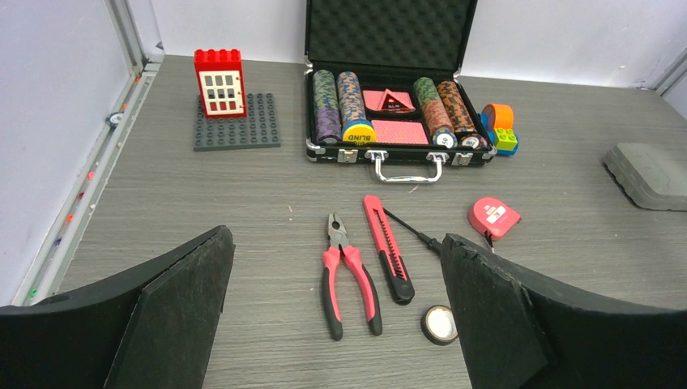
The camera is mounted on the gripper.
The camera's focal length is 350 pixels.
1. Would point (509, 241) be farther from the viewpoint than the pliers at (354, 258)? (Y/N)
Y.
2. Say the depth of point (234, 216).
45.4 cm.
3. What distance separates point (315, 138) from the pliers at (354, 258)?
19.7 cm.
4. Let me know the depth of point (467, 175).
55.8 cm.
